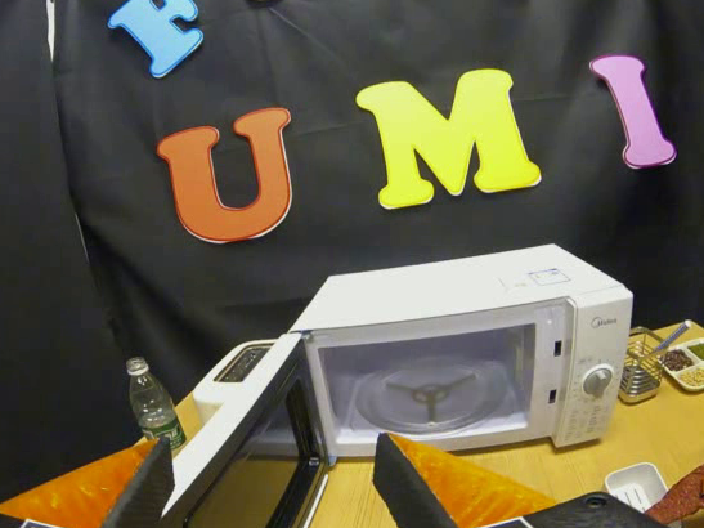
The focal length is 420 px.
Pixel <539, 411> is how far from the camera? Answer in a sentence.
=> Pixel <539, 411> is at a depth of 444 millimetres.
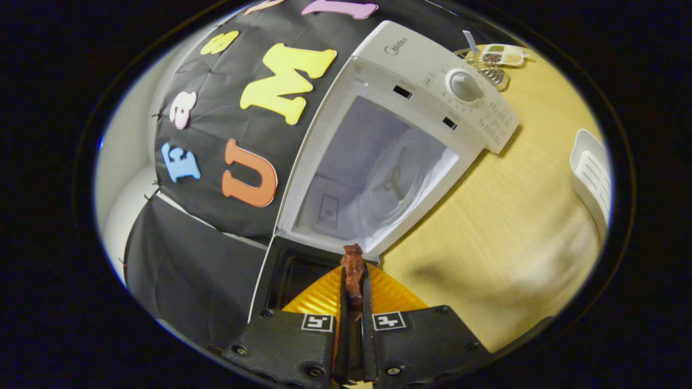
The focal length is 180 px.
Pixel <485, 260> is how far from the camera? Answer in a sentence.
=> Pixel <485, 260> is at a depth of 166 millimetres.
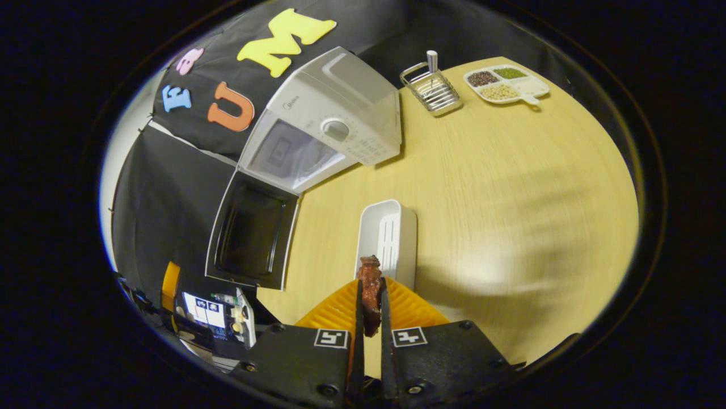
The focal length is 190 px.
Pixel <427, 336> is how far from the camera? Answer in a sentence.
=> Pixel <427, 336> is at a depth of 58 millimetres.
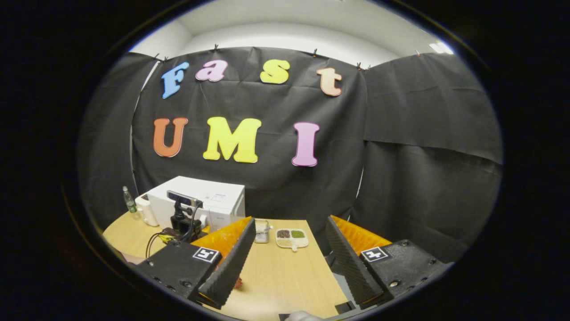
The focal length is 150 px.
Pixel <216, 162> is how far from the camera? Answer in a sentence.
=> Pixel <216, 162> is at a depth of 826 millimetres.
